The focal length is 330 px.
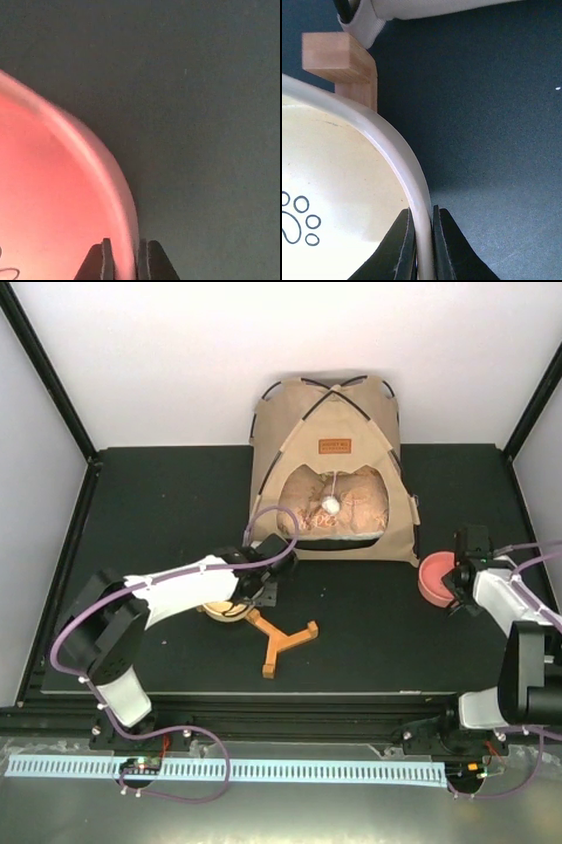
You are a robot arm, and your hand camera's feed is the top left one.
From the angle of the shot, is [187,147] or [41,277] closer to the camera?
[41,277]

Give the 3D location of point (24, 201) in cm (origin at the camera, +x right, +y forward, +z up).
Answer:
(-4.3, 12.0, -2.3)

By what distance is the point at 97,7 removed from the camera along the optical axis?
0.142 meters

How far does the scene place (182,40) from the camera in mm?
140

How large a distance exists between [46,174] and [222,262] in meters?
0.079

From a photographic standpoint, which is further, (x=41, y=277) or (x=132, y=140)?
(x=132, y=140)

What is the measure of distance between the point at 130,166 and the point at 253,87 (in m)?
0.060

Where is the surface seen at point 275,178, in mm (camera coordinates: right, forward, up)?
(54, 137, -16)

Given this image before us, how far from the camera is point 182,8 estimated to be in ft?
0.461

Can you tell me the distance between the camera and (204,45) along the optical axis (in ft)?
0.459

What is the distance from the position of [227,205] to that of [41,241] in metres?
0.074

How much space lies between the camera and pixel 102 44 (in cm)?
14.1

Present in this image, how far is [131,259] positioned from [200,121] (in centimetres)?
7.3

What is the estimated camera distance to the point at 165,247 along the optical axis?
0.450 feet

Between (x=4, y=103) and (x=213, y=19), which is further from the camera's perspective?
(x=213, y=19)

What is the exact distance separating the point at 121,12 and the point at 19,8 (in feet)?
0.148

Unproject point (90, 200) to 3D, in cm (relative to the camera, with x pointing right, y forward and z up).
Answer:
(-1.7, 11.4, -2.1)

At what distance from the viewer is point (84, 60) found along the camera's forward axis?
0.463 feet

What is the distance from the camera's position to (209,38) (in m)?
0.140

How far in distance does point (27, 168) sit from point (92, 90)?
0.044 metres

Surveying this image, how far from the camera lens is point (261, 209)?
0.449 feet
